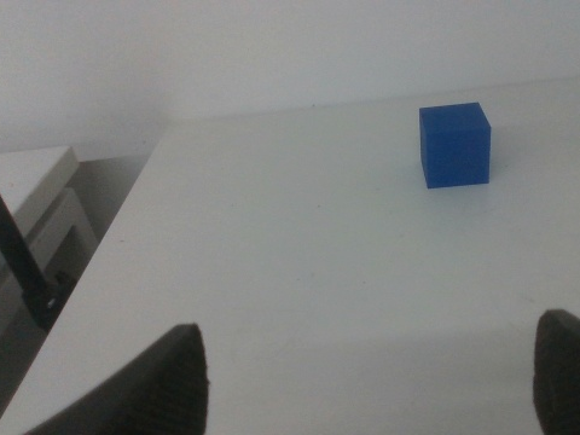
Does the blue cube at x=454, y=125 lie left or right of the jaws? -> Right.
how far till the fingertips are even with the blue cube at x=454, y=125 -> 322mm.
